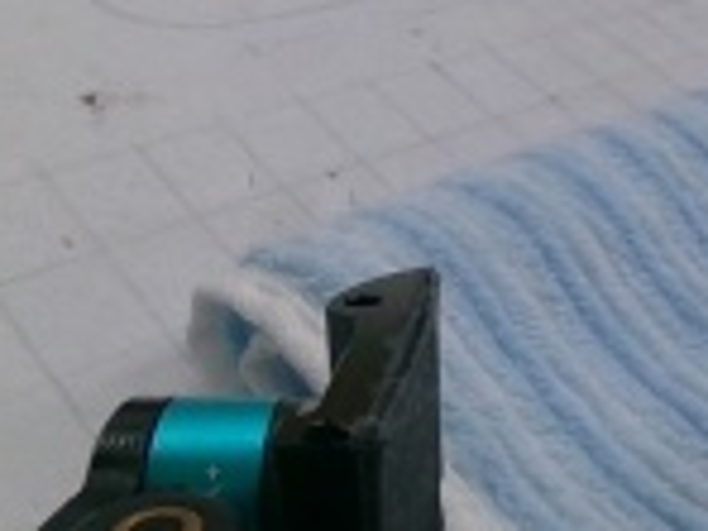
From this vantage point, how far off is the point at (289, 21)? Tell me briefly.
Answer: 267 mm from the camera.
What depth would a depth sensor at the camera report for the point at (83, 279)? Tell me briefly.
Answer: 193 mm from the camera.
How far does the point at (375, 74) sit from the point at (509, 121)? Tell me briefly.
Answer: 34 mm
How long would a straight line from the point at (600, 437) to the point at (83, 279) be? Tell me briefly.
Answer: Somewhere around 94 mm.
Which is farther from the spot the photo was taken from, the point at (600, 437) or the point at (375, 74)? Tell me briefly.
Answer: the point at (375, 74)
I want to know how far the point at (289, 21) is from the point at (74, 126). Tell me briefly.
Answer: Around 67 mm.
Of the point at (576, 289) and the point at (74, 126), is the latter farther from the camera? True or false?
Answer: true
